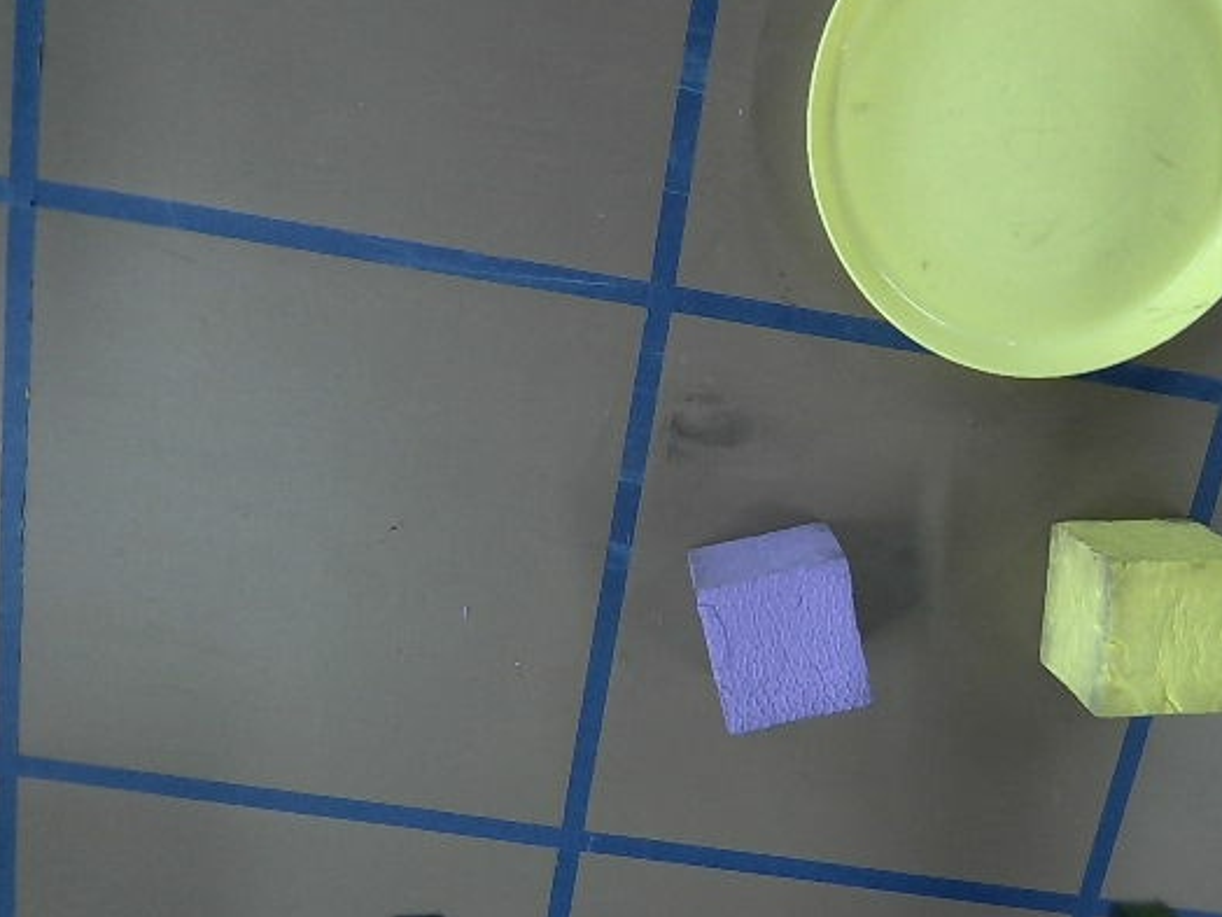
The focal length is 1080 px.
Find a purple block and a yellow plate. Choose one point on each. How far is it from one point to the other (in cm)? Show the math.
Purple block: at (773, 591), depth ≈ 38.9 cm
Yellow plate: at (1052, 152), depth ≈ 41.1 cm
Difference across the image ≈ 19.9 cm
Depth difference = 41.1 - 38.9 = 2.2 cm
Distance = sqrt(difference across the image^2 + depth difference^2) = sqrt(19.9^2 + 2.2^2) = 20.0 cm
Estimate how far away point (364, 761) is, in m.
0.467
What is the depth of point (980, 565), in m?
0.454
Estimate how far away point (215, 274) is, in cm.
41.5
